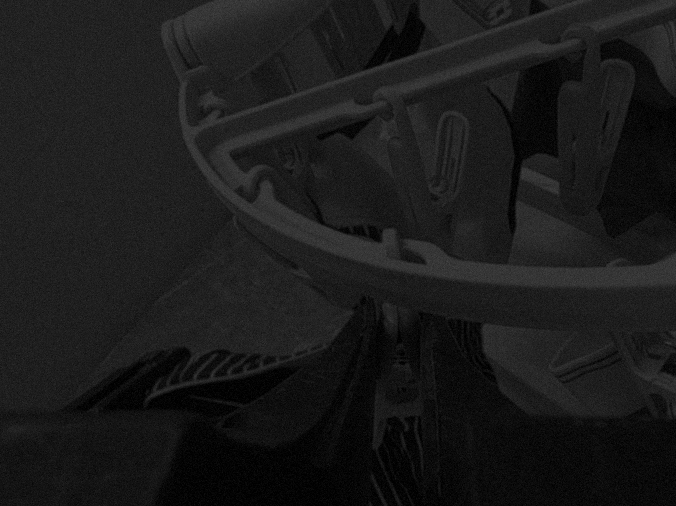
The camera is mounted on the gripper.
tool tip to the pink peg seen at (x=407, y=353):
0.011 m
